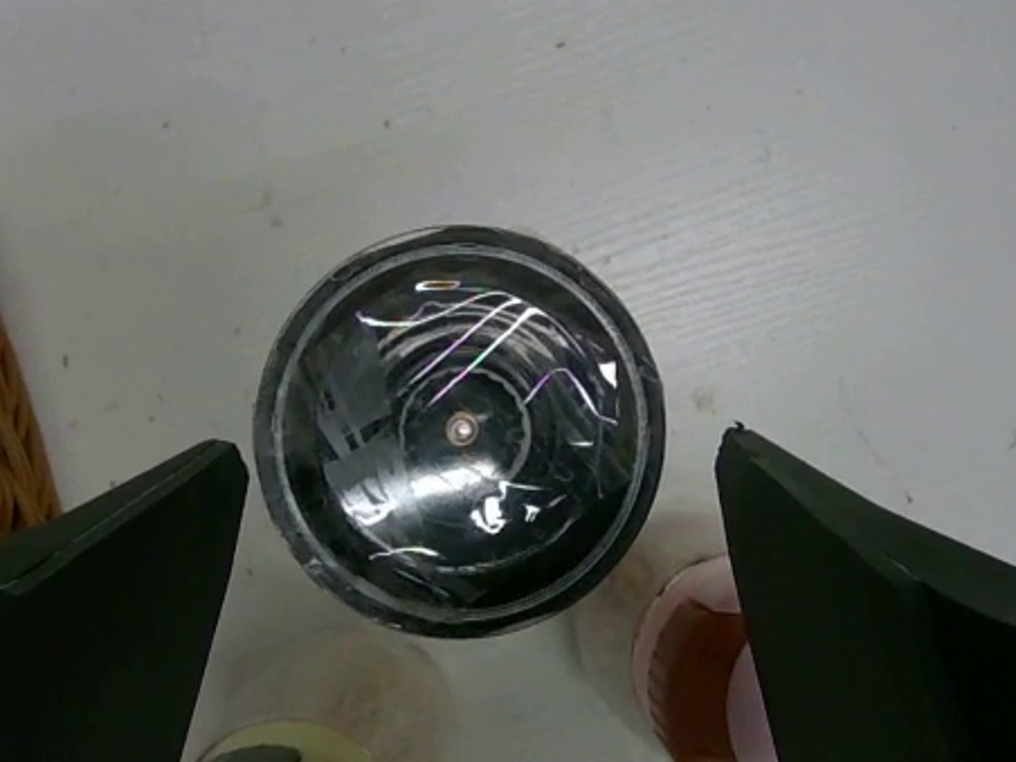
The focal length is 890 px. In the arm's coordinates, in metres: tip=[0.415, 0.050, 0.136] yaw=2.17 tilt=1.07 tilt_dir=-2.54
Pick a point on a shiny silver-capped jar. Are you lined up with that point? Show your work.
Shiny silver-capped jar: at (461, 432)
Going straight down, the gripper lands at: (477, 457)
Error right in the image: about -0.001 m
Error up in the image: about 0.003 m
Image right, in the arm's axes = (cos(yaw), sin(yaw)) = (cos(2.17), sin(2.17)) = (-0.564, 0.826)
Image up, in the arm's axes = (-sin(yaw), cos(yaw)) = (-0.826, -0.564)
Move = error right * image right + error up * image up = -0.001 * (-0.564, 0.826) + 0.003 * (-0.826, -0.564) = (-0.002, -0.003) m
New position = tip + move = (0.415, 0.050) + (-0.002, -0.003) = (0.413, 0.047) m
Distance to move = sqrt((-0.002)^2 + (-0.003)^2) = 0.004 m
Lined up (within 0.02 m)? 0.004 < 0.02, so yes
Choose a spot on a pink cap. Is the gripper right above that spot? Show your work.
Pink cap: at (718, 697)
Going straight down, the gripper lands at: (477, 457)
Error right in the image: about 0.041 m
Error up in the image: about -0.041 m
Image right, in the arm's axes = (cos(yaw), sin(yaw)) = (cos(2.17), sin(2.17)) = (-0.564, 0.826)
Image up, in the arm's axes = (-sin(yaw), cos(yaw)) = (-0.826, -0.564)
Move = error right * image right + error up * image up = 0.041 * (-0.564, 0.826) + (-0.041) * (-0.826, -0.564) = (0.011, 0.057) m
New position = tip + move = (0.415, 0.050) + (0.011, 0.057) = (0.426, 0.107) m
Distance to move = sqrt(0.011^2 + 0.057^2) = 0.058 m
Lined up (within 0.02 m)? 0.058 >= 0.02, so no
